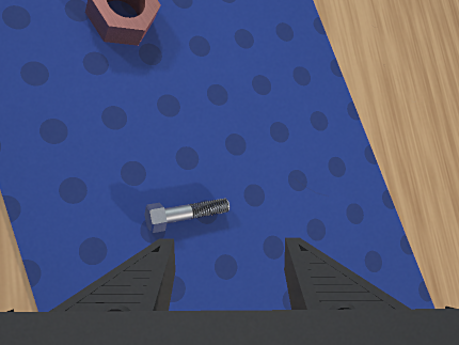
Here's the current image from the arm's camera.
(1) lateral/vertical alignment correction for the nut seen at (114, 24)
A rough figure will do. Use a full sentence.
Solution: For a straight-on approach to the nut seen at (114, 24), shift the end effector 6 cm to the left and 6 cm up.
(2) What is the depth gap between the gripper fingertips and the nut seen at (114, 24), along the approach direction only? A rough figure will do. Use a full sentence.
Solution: The approach depth from the fingertips to the nut seen at (114, 24) is about 14 cm.
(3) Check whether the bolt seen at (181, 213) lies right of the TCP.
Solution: No.
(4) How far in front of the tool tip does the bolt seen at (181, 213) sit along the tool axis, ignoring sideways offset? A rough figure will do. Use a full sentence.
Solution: The forward offset of the bolt seen at (181, 213) from the gripper's fingertips along the tool axis is 11 cm.
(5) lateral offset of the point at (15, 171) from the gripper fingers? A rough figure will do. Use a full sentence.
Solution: The sideways correction needed to align the end effector with the point at (15, 171) is 10 cm to the left.
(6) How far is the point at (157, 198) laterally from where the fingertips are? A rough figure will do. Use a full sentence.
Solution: The side offset from the fingertips to the point at (157, 198) works out to 4 cm to the left.
